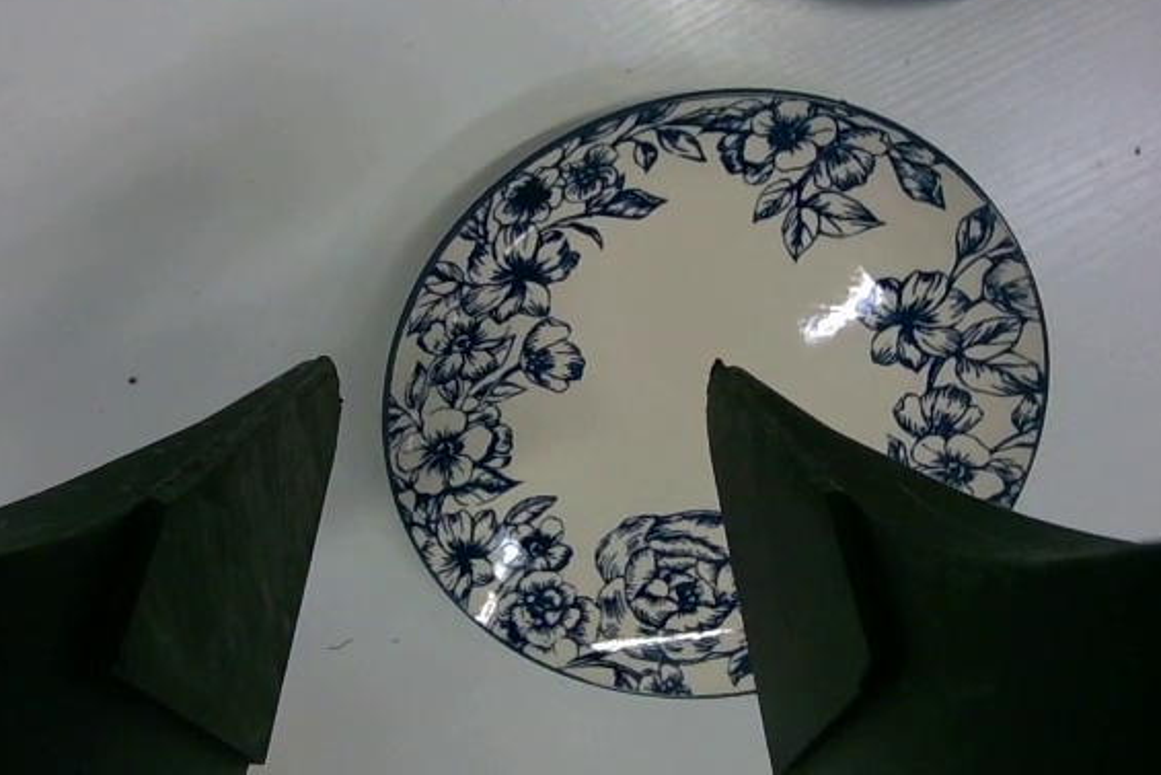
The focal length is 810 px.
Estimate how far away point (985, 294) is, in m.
0.256
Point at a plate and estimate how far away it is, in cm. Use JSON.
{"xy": [771, 231], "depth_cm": 25.9}
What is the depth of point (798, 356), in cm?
27.2
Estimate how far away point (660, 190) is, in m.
0.250
